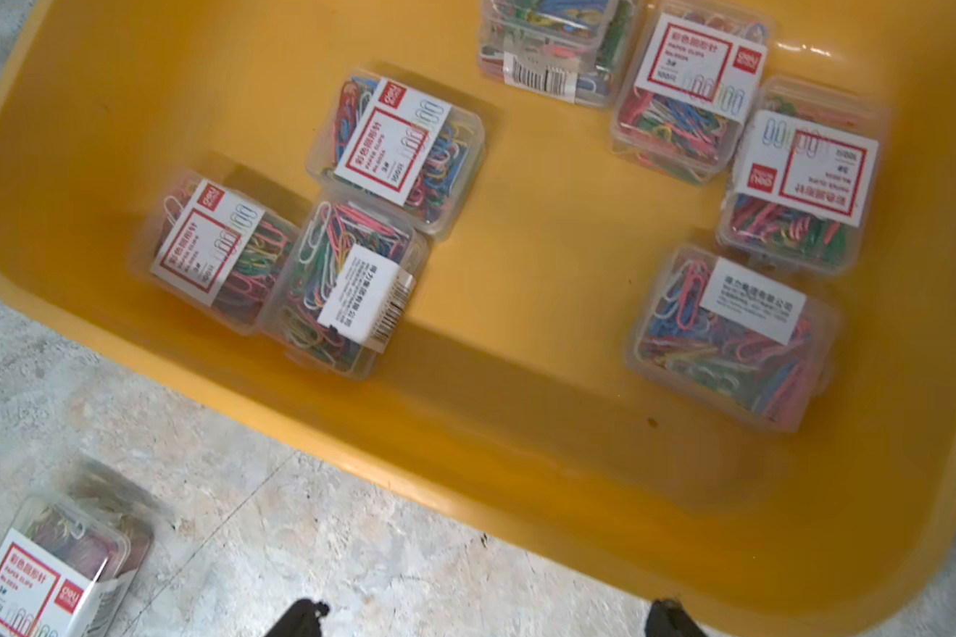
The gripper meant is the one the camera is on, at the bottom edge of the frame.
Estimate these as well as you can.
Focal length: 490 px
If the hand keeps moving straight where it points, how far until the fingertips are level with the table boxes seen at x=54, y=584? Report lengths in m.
0.080 m
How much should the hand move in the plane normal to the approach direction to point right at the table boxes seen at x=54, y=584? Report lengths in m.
left by 0.180 m / down by 0.087 m
